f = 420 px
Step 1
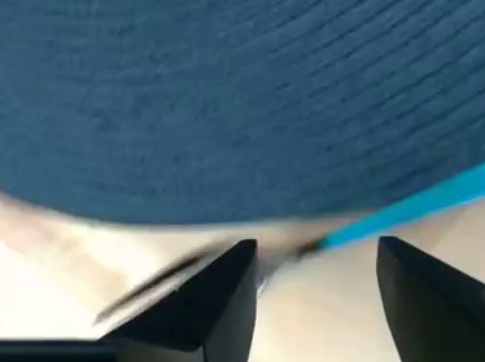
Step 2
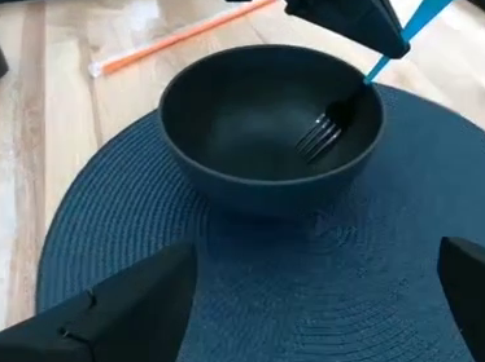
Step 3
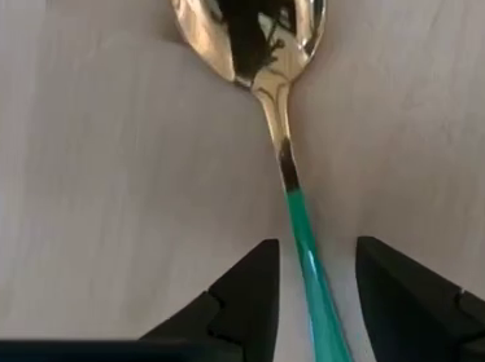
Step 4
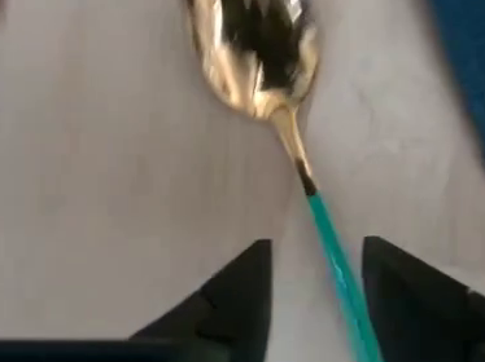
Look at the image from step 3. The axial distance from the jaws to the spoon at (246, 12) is 0.8 centimetres.
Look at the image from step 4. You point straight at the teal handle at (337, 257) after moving 0.9 centimetres to the right and 1.4 centimetres down.
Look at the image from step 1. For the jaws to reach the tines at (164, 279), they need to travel 5.1 centimetres to the left, 3.0 centimetres down and 3.3 centimetres forward.
